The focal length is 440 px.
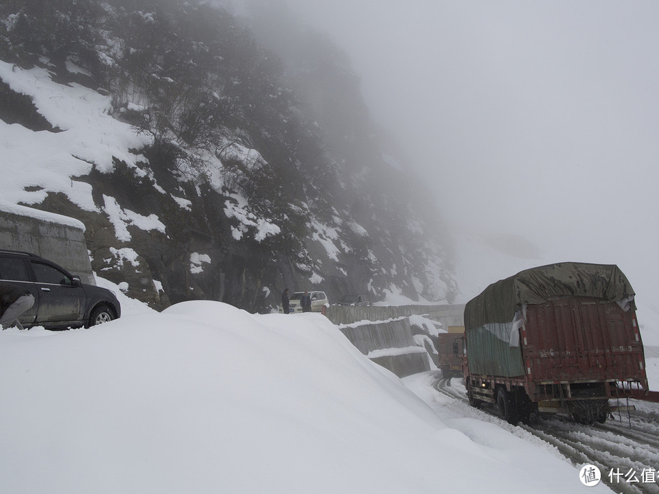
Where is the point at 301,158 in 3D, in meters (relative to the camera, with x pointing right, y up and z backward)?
(-3.02, 9.39, -46.97)

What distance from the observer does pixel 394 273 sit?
6030 centimetres

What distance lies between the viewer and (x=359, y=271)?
4784 centimetres

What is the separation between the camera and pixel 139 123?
998 inches

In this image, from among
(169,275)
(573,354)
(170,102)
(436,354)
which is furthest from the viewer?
(436,354)

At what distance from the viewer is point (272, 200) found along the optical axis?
101 feet

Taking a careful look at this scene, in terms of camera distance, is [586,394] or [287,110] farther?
[287,110]

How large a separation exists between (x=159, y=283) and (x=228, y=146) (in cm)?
1400

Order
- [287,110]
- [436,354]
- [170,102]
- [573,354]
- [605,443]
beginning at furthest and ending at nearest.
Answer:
[287,110]
[436,354]
[170,102]
[573,354]
[605,443]

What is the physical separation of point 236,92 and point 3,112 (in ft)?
74.9

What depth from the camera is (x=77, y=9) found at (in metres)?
29.4

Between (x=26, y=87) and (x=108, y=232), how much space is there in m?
10.5

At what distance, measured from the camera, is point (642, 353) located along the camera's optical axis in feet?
33.1

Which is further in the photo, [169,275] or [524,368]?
[169,275]

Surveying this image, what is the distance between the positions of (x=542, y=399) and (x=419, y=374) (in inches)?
788

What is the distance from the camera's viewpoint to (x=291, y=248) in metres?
30.3

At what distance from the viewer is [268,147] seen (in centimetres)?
4182

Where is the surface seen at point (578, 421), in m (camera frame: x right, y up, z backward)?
(6.12, -4.30, -11.00)

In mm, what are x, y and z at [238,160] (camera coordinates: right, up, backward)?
(-6309, 5968, -30755)

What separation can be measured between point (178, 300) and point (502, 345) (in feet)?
51.6

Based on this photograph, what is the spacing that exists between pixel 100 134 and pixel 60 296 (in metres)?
15.4

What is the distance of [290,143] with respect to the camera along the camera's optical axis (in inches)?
1784

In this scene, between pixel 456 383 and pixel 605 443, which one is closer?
pixel 605 443
